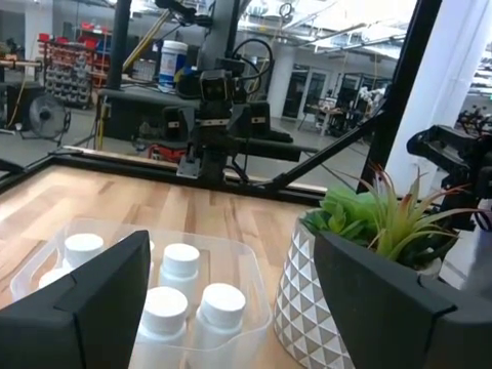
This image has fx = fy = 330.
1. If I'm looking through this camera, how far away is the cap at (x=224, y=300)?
28.5 cm
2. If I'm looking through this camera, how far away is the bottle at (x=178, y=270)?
33.9 cm
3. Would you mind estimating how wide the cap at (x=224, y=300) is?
3.5 cm
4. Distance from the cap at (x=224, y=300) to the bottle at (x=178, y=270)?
7.0 cm
